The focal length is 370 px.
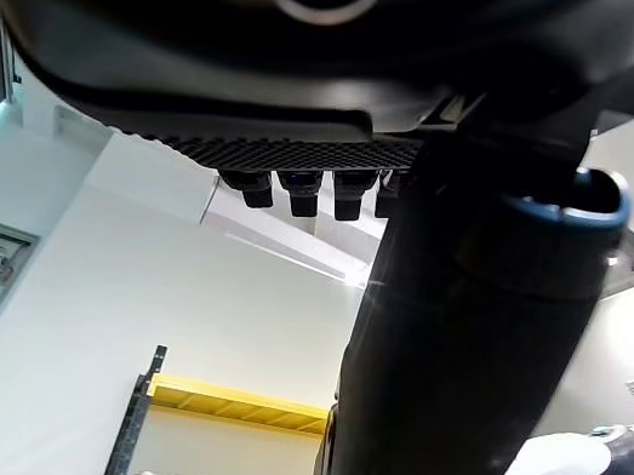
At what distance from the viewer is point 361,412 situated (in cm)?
7.6

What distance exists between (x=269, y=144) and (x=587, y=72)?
0.05 m

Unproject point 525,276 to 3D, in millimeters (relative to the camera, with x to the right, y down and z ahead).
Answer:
(32, 6, 55)

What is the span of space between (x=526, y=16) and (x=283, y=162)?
5.3 cm

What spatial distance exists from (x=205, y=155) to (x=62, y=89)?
0.03 m

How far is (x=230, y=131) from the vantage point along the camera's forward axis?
6.5 centimetres

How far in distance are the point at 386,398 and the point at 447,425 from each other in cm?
1.2

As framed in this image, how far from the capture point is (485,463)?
0.07m

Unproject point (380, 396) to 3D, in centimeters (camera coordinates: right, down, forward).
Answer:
(1.2, 3.1, 7.1)

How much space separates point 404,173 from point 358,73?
3.1 cm

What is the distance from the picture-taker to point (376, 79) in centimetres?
5.3

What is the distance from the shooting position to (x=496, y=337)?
60 mm

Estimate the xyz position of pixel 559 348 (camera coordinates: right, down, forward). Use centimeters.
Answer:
(4.2, 1.9, 6.1)

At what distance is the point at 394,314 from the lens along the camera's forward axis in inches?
2.65

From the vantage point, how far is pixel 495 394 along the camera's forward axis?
6.3cm

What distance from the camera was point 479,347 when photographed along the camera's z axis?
0.06 meters

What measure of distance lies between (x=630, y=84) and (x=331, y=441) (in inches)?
3.79

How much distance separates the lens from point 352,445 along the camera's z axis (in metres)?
0.08
